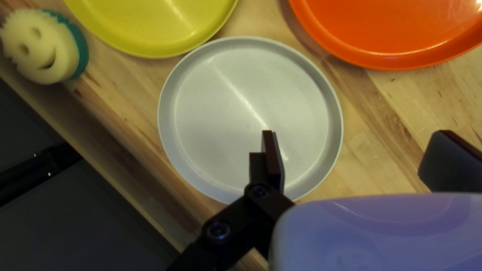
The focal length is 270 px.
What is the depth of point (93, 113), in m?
0.42
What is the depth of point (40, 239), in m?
0.44
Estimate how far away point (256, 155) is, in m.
0.13
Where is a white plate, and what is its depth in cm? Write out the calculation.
Pixel: (241, 111)
Opposite edges: (158, 123), (342, 114)
Size in pixels = √((342 − 158)² + (123 − 114)²) = 184 px
Actual size ≈ 24.8 cm
Depth = focal length × actual size / size in pixels = 270 × 24.8 / 184 = 36.4 cm
